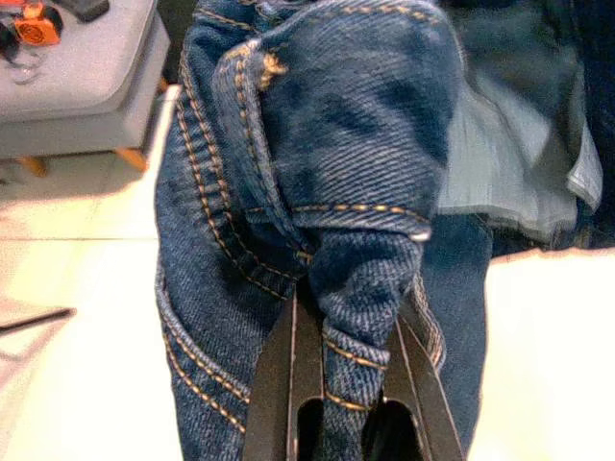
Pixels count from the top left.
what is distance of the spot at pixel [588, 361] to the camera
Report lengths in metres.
About 0.741 metres.
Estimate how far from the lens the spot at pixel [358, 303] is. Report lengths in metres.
About 0.071 metres.
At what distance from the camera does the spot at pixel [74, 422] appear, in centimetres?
About 81.0 centimetres.
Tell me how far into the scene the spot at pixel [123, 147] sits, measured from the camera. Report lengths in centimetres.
About 99.3 centimetres.
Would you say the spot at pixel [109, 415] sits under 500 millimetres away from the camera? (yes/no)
No.
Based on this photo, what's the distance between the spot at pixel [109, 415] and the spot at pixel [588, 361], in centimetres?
About 96.8 centimetres.
